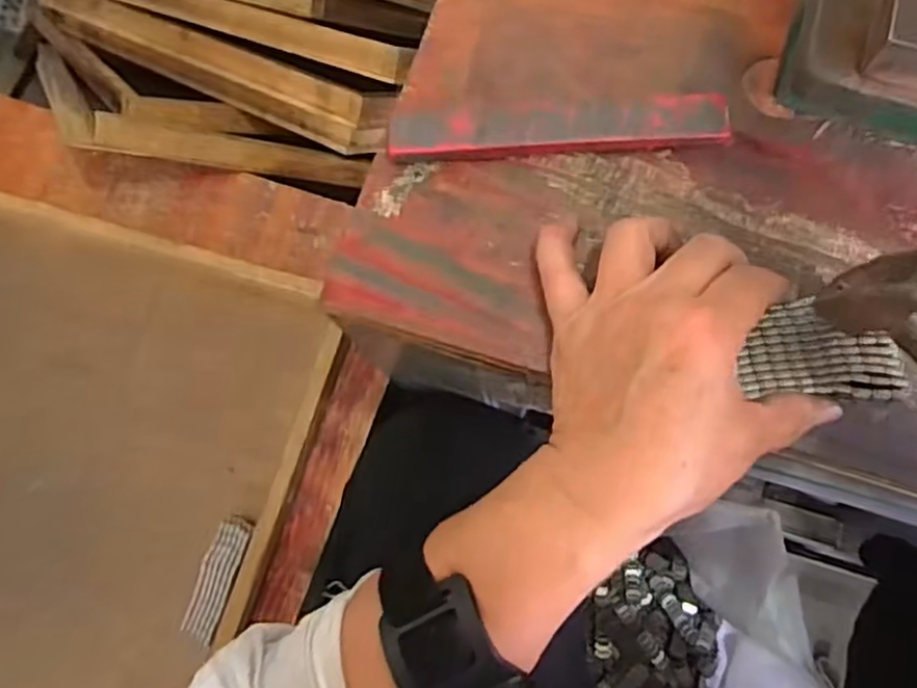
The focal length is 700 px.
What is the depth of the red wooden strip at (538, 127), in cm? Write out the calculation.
Endpoints: (388, 138), (729, 118)
Physical size ≈ 15.3 cm
Apparent size = sqrt((729 - 388)^2 + (138 - 118)^2) = 342 px
Distance = focal length * physical size / apparent size = 700 * 15.3 / 342 = 31.3 cm
